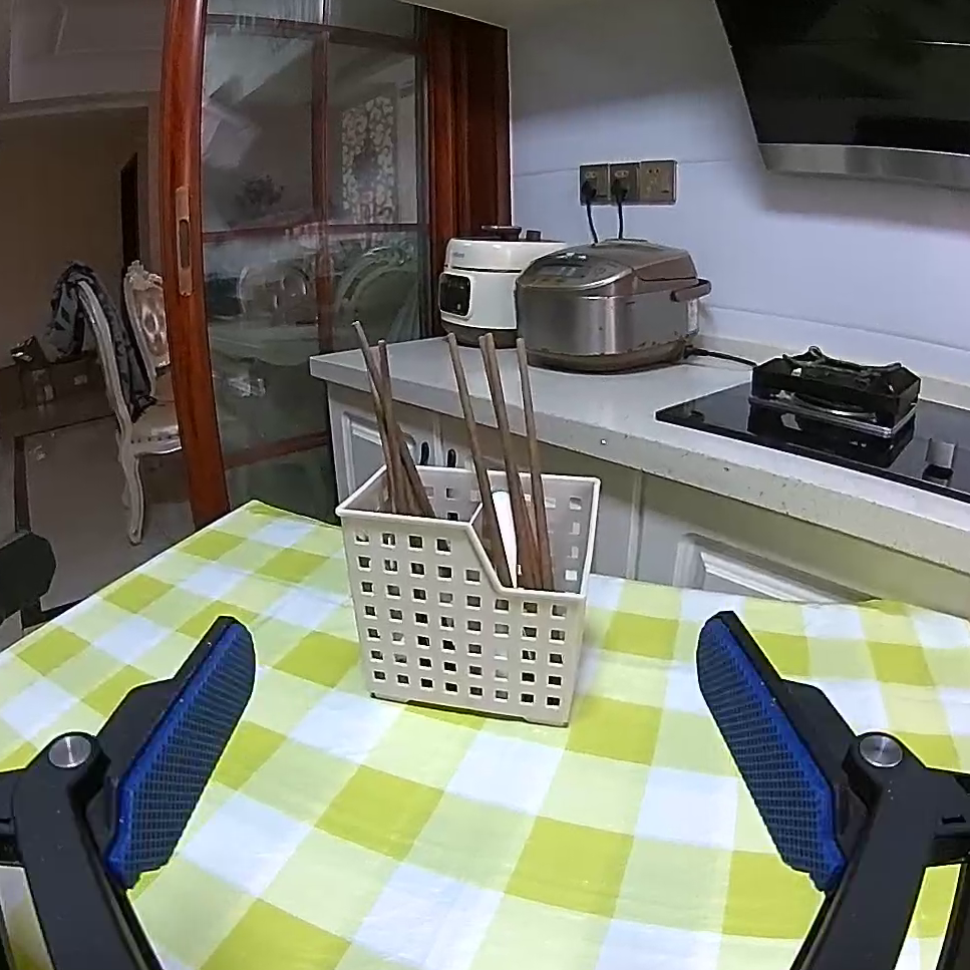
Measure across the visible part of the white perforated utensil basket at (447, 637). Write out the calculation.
Actual size ~ 16.2 cm
Opposite edges: (446, 706), (472, 469)
Apparent size = sqrt((472 - 446)**2 + (706 - 469)**2) = 238 px
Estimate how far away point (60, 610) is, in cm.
171.0
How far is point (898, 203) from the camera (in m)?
0.82
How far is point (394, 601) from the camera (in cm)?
37.4
